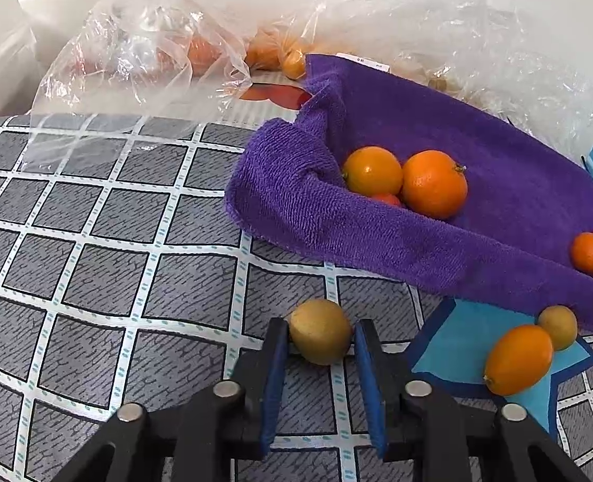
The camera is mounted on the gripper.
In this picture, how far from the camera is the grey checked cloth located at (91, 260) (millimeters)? Its depth is about 128 millimeters.
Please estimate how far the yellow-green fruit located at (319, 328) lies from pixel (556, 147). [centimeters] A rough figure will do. Roughly 46 centimeters.
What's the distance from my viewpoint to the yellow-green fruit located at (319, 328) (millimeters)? About 110 millimeters.
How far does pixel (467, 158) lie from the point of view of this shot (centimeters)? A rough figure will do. The depth is 25 centimeters.
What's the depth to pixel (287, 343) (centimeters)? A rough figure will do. Pixel (287, 343) sits about 11 centimeters away.
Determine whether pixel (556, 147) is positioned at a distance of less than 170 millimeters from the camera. no
